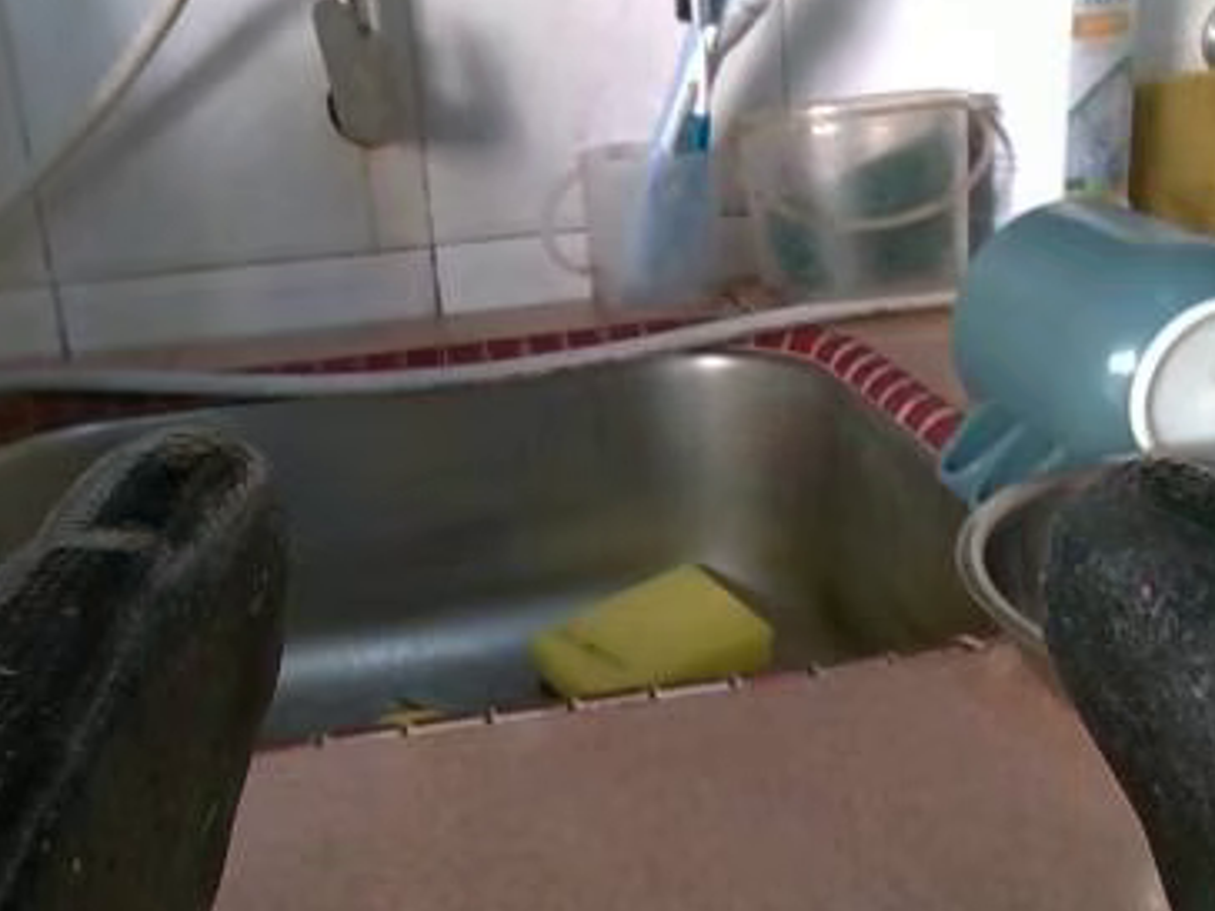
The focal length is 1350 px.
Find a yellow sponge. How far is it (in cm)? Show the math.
Position in the image: (675, 629)
Edge pixels: (532, 646), (756, 615)
Size in the image = √((756 - 532)² + (646 - 615)²) = 226 px
Physical size ≈ 10.4 cm
Distance = focal length · physical size / size in the image = 1350 · 10.4 / 226 = 62.1 cm
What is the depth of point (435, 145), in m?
0.669
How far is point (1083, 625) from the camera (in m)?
0.097
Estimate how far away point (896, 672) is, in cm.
31.8
